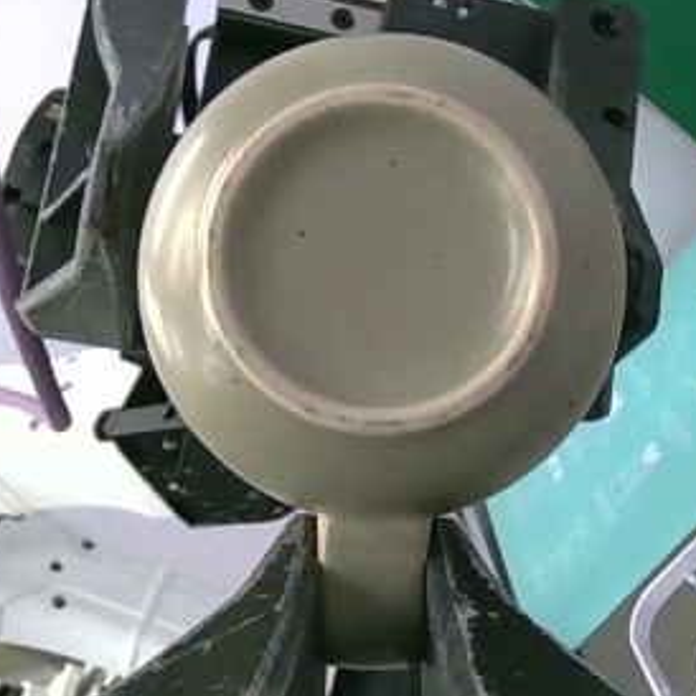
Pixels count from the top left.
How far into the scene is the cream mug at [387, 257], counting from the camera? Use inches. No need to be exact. Close to 4 in.
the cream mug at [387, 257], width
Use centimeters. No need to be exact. About 6 cm, judging by the image.
